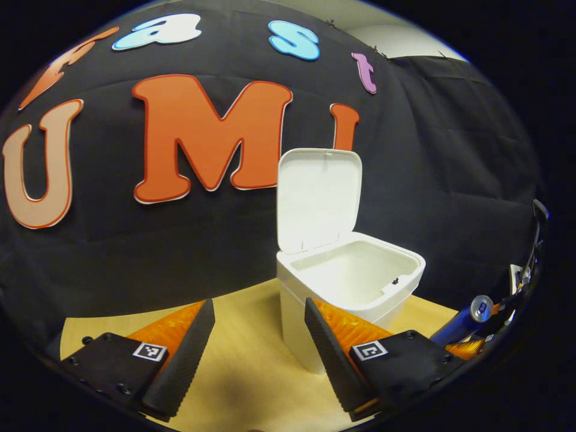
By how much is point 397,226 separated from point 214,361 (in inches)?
23.87

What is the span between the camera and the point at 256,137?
32.3cm

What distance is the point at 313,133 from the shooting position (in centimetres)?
40.0

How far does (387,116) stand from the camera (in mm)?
443

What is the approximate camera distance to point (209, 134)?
0.894 ft

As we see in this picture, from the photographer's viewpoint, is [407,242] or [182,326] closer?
[182,326]

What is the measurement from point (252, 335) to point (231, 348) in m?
0.05

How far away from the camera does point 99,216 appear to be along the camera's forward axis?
19.6 cm

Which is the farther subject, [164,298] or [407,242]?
[407,242]

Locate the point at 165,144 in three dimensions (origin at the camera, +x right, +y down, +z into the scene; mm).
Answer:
(-187, -130, 236)

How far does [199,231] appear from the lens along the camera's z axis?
312 millimetres

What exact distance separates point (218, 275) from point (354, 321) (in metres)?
0.32

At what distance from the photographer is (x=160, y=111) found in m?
0.21

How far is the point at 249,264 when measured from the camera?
1.311ft

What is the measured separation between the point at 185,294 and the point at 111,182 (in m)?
0.28

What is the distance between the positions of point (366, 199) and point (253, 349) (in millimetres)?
474

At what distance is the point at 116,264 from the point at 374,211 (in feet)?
2.02

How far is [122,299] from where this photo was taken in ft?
0.77

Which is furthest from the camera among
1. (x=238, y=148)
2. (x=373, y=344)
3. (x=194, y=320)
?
(x=238, y=148)

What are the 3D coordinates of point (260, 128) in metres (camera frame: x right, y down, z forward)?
(-0.046, -0.187, 0.321)

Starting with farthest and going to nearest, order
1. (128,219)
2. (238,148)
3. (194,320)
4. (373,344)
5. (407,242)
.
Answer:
(407,242) > (238,148) > (128,219) > (194,320) > (373,344)

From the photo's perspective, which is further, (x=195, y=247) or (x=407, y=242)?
(x=407, y=242)

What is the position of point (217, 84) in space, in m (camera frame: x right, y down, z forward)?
(-0.112, -0.270, 0.248)
